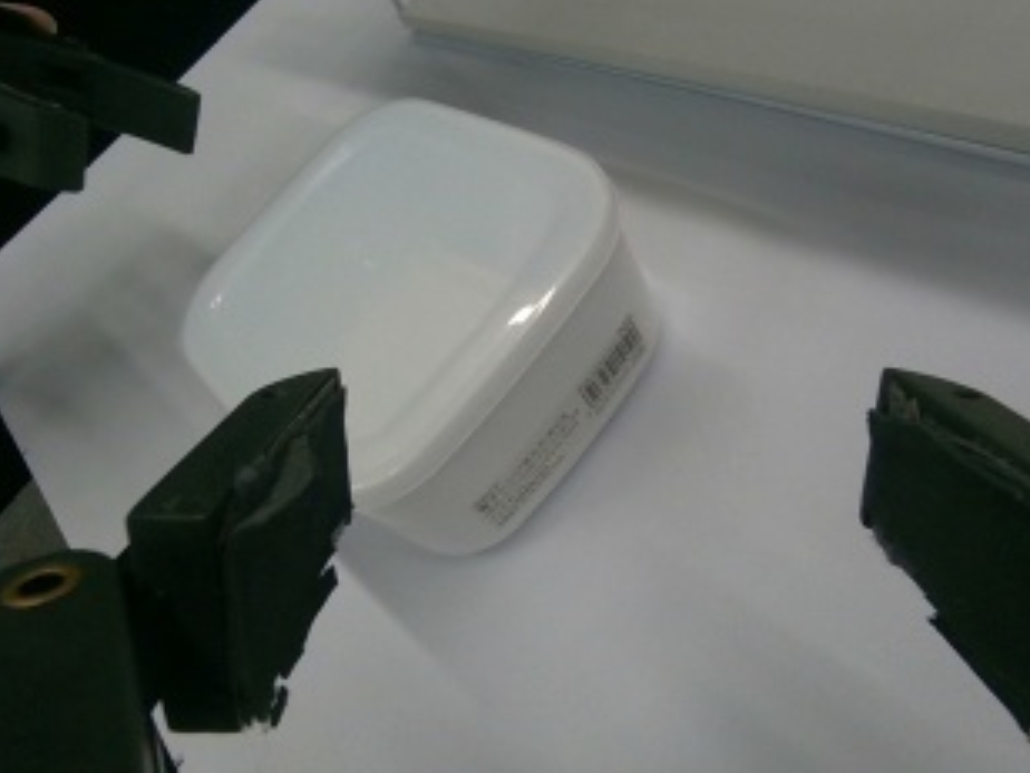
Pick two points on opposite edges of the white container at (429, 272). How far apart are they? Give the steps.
True span ≈ 12.9 cm
Opposite edges: (287, 185), (596, 432)
Apparent span = √((596 − 287)² + (432 − 185)²) = 396 px
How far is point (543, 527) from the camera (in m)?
0.217
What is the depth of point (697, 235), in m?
0.248
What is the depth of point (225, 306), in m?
0.225
